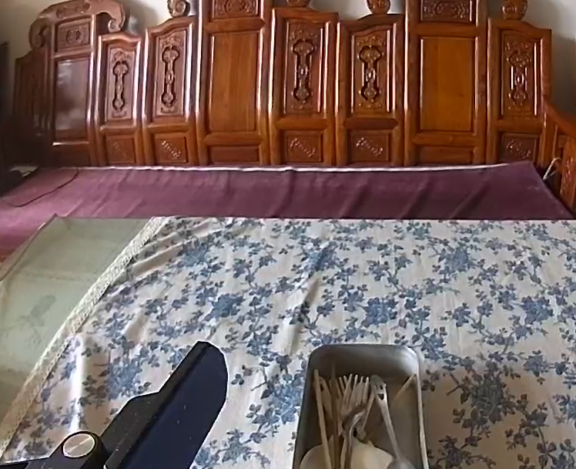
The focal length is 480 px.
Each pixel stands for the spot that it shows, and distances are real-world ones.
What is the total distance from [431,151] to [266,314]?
3.221 feet

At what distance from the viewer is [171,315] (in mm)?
698

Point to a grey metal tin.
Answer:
(307, 419)

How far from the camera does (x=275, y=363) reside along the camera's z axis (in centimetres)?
58.9

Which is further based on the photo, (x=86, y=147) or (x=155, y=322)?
(x=86, y=147)

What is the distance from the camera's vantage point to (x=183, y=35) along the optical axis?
5.050ft

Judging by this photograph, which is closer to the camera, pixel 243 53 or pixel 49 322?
pixel 49 322

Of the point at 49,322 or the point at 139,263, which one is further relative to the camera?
the point at 139,263

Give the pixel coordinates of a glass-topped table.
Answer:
[34, 288]

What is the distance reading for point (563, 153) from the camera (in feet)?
3.755

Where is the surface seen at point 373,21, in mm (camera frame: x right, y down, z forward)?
(245, -676, 1389)

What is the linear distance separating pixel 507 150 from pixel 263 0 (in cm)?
95.0

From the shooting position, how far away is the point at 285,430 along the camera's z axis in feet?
1.617

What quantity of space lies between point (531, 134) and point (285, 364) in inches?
46.93

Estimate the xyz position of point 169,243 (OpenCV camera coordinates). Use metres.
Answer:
(-0.231, 0.018, 0.895)

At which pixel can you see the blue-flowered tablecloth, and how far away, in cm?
(496, 288), 66.9 cm

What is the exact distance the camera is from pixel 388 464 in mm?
407

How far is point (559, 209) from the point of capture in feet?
3.551

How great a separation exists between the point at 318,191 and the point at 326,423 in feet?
2.967

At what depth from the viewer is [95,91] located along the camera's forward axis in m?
1.667
